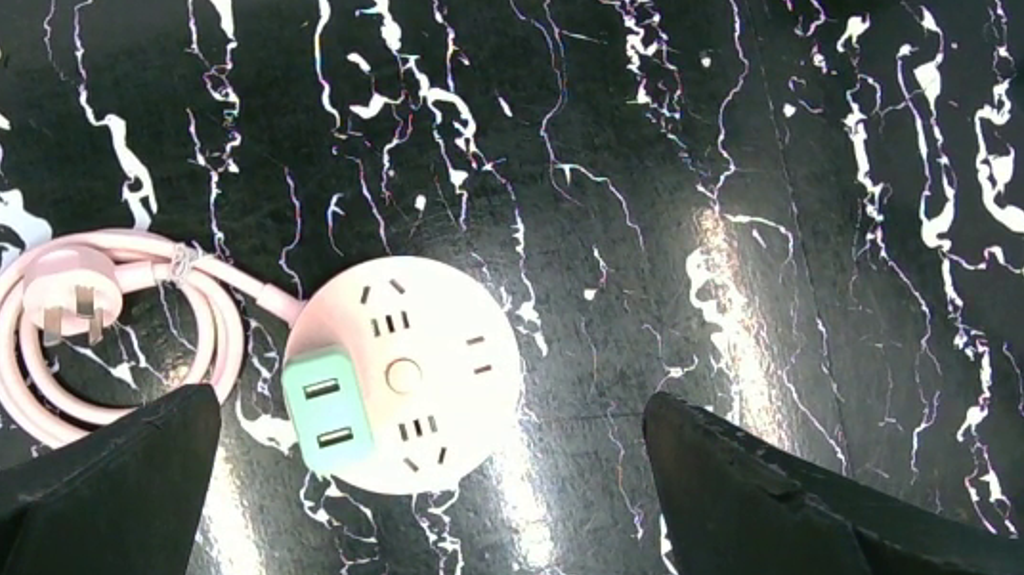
If the hand sits mid-frame, which side of it, right or left, has less room to spare because of the teal plug?
a) left b) right
a) left
If the socket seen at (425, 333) were set centered on the teal plug, would some of the teal plug still show around it when seen from above?
a) no b) yes
a) no
For a close-range photo scan at the same distance, which of the socket or the teal plug would take more shots to cover completely?
a) the socket b) the teal plug
a) the socket
Would shoving the teal plug leftward bring it closer to the middle of the picture?
a) no b) yes
a) no
